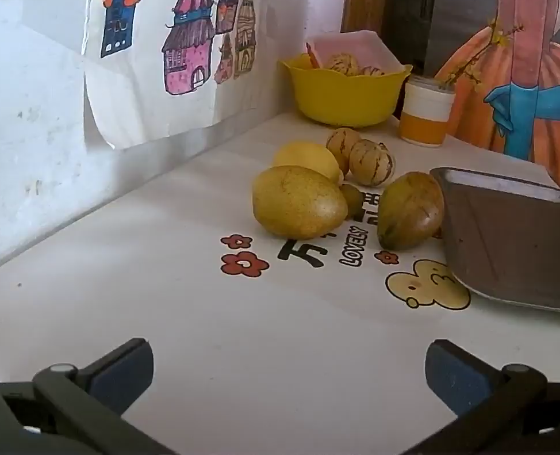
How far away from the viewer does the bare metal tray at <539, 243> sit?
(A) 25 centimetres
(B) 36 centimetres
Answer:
B
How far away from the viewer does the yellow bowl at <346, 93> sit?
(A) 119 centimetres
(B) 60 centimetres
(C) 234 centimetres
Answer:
B
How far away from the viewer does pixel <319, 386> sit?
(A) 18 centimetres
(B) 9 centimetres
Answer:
A
